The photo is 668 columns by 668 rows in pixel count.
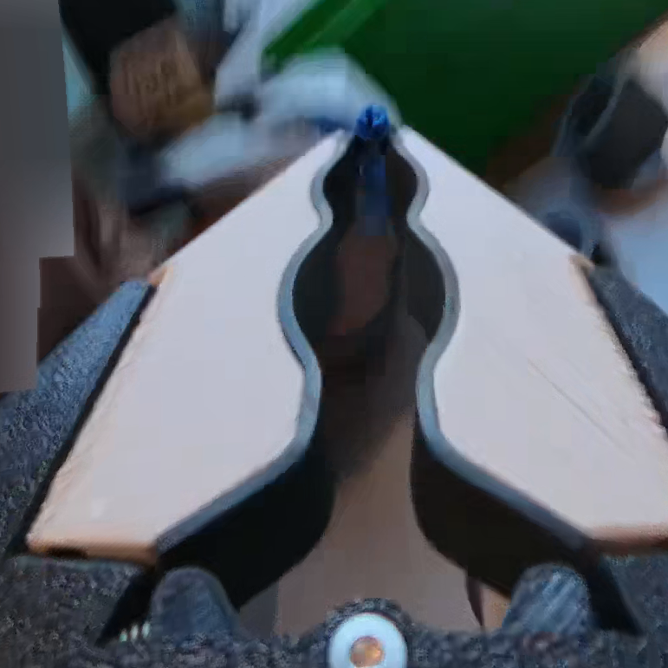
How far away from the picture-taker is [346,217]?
0.411 ft

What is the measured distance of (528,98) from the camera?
0.33 m

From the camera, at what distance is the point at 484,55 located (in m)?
0.31

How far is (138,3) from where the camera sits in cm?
25.8
